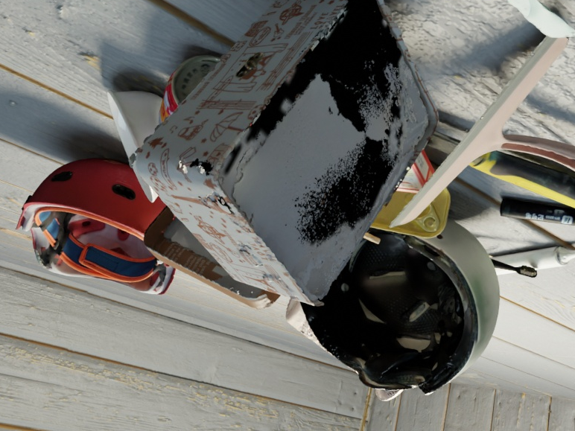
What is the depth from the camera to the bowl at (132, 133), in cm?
68.6
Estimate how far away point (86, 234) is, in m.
0.86
